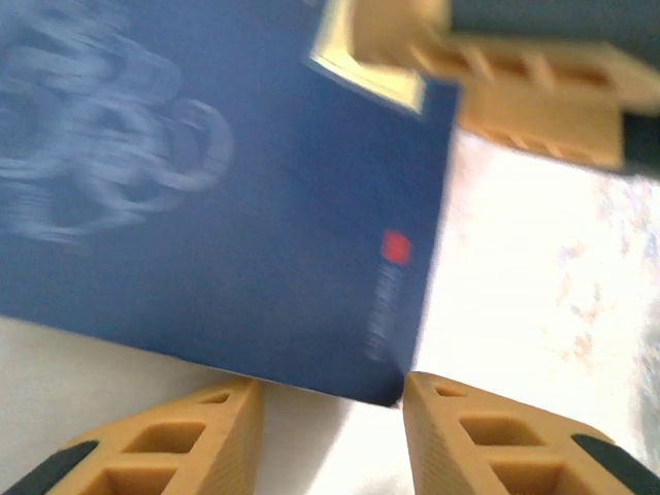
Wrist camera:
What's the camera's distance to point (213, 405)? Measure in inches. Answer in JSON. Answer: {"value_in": 3.0}
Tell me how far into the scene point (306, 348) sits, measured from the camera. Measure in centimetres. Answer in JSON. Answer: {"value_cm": 8.5}
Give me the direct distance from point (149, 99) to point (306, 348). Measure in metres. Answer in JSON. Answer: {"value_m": 0.058}
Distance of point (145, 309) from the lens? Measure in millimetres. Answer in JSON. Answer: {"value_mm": 71}
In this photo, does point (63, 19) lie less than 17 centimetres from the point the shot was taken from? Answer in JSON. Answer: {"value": true}
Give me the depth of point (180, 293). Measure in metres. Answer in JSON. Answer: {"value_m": 0.074}
